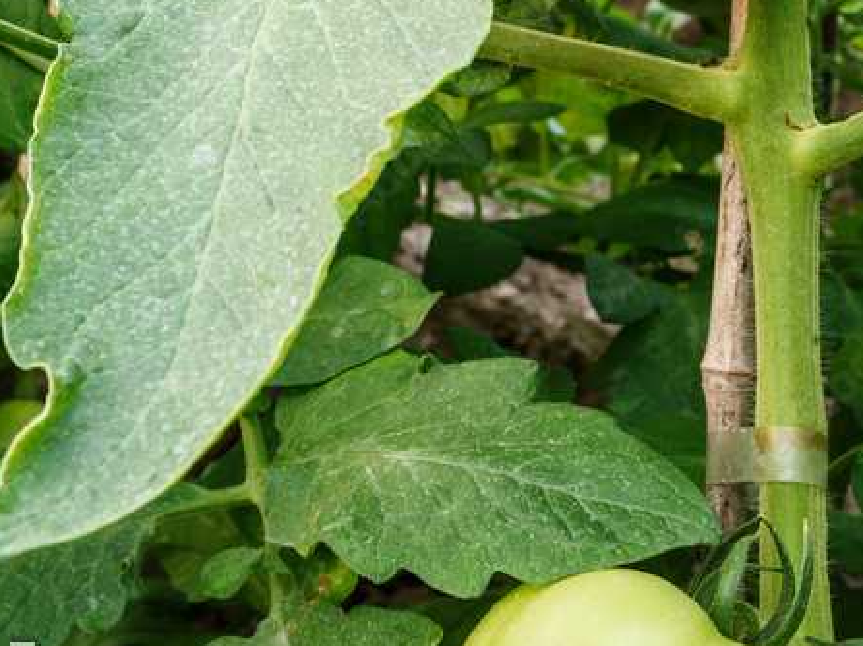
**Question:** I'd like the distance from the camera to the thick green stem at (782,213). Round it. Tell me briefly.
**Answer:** Somewhere near 15 inches.

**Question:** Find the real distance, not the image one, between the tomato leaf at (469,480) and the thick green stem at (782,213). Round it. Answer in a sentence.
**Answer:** It comes to 3 inches.

